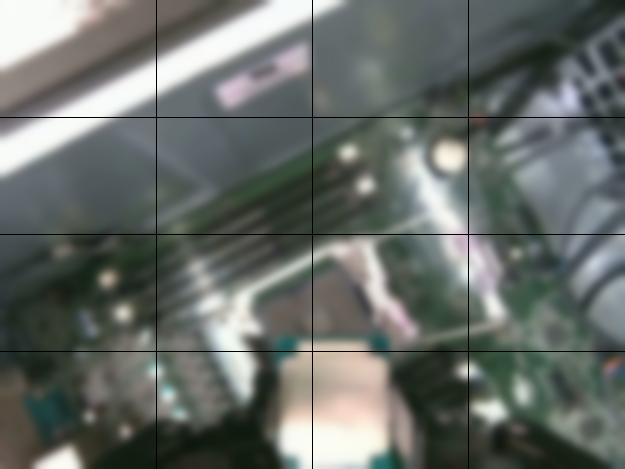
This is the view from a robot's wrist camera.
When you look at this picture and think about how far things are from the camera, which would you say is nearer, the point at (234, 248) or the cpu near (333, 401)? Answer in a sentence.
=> That would be the cpu near (333, 401).
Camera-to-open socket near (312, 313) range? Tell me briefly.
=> Looks like 0.224 m.
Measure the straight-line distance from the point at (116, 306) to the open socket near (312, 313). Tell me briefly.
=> approx 0.108 m
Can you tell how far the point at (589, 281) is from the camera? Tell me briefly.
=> About 0.239 m from the camera.
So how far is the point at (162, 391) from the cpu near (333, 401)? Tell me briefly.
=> Estimated: 0.121 m.
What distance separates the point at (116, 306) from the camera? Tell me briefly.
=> 0.209 m.
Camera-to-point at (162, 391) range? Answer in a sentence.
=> That's 0.216 m.
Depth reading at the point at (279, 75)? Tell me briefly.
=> 0.122 m from the camera.
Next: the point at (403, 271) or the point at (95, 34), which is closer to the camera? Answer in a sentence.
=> The nearer one is the point at (95, 34).
